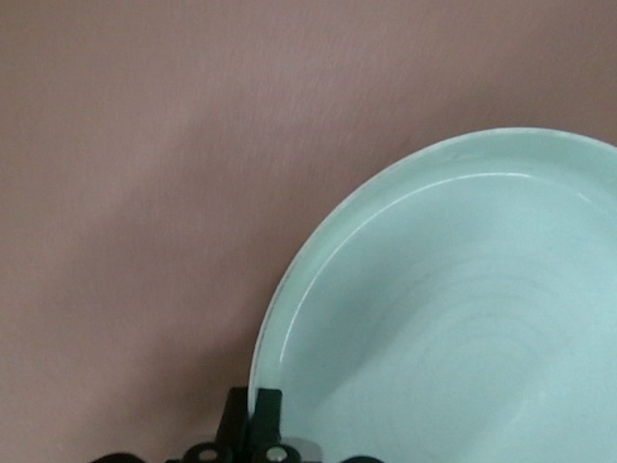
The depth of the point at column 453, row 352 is 17.7 centimetres.
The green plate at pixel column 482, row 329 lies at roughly 17.8 centimetres from the camera.
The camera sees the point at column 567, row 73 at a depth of 17.7 centimetres.
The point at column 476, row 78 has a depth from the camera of 17.5 centimetres.
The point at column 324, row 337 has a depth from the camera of 16.8 centimetres.
